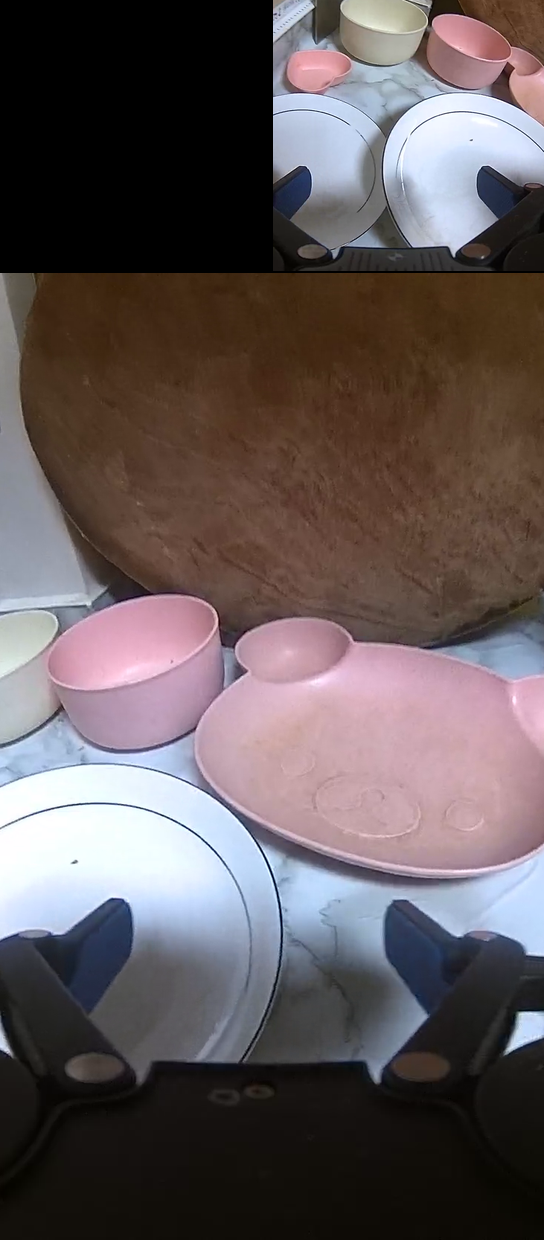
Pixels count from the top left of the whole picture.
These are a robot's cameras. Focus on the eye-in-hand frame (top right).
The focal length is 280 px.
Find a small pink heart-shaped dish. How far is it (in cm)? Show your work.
Location: (318, 70)
Edge pixels: (285, 71), (349, 71)
Apparent size = 349 − 285 = 64 px
Real size ≈ 7.3 cm
Distance = focal length × real size / apparent size = 280 × 7.3 / 64 = 31.9 cm
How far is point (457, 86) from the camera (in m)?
0.360
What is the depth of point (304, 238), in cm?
6.5
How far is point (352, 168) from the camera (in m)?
0.243
